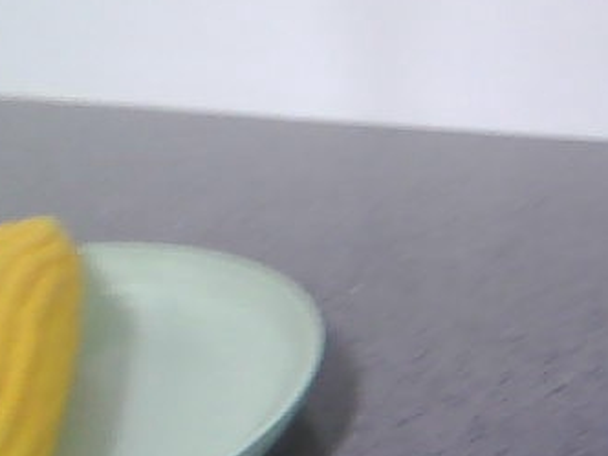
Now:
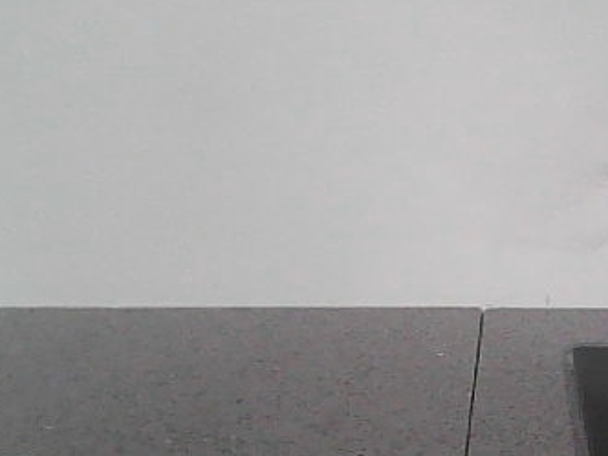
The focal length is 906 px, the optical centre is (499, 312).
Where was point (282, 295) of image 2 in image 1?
[456, 116]
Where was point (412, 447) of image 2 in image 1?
[587, 282]
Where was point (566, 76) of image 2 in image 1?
out of view
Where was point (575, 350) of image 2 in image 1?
out of view
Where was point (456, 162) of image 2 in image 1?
out of view
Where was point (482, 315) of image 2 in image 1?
out of view
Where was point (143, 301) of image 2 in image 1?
[319, 112]
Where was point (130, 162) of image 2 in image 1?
out of view
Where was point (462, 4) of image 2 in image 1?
out of view
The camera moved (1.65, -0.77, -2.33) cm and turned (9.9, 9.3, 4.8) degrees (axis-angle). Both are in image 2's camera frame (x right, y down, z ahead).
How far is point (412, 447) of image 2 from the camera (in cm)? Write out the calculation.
Match in image 1: (587, 282)
Lens distortion: small
Corrected for the turn = (587, 282) rotated by (-9.9, -9.3, -4.8) degrees = (443, 438)
Parallax in x = 443 - 412 = 31 px
Pixels from centre = 443 - 499 = -56 px
Depth = (focal length * move right - pixels from centre * move ahead) / parallax = (906 * 1.65 - (-56) * (-2.33)) / 31 = (1494.9 - 130.48) / 31 = 1364.42 / 31 = 44.0 cm
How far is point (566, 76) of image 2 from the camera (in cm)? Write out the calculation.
Match in image 1: out of view, so can't triangulate
Depth ≈ 61.9 cm
